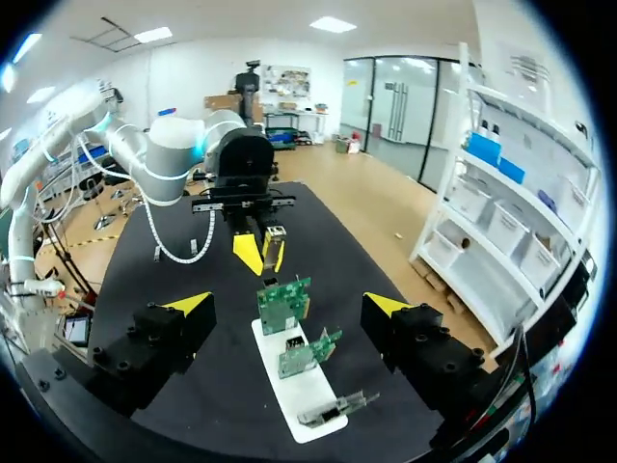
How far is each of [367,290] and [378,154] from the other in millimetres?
4078

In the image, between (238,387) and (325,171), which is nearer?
(238,387)

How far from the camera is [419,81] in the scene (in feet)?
7.502

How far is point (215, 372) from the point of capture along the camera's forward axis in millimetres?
235

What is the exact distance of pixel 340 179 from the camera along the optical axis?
8.925 feet

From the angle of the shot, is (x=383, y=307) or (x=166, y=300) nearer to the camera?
(x=383, y=307)

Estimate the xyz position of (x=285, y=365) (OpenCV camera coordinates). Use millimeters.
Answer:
(-10, 146, 175)

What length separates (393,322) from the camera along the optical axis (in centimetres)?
7.2

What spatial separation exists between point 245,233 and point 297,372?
0.194 metres

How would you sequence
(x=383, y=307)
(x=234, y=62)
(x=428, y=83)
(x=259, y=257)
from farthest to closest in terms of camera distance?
(x=234, y=62) > (x=428, y=83) > (x=259, y=257) > (x=383, y=307)

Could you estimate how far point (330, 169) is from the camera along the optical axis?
3.032 metres

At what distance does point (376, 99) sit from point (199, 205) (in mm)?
4415

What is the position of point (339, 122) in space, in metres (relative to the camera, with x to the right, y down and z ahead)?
(1.081, -2.527, 4.481)

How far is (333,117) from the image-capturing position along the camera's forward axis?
4336 millimetres

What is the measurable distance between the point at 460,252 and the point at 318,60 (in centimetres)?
451.8

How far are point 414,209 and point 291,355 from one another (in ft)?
8.259

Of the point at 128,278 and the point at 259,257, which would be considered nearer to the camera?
the point at 259,257

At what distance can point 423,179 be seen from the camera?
2859mm

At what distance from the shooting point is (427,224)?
1.297 meters

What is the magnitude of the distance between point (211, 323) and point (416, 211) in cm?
258.0

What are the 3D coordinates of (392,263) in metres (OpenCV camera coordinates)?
(0.769, 0.310, 1.469)

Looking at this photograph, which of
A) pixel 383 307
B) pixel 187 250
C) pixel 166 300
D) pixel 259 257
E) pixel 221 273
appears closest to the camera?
pixel 383 307

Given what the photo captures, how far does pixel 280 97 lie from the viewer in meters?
3.607
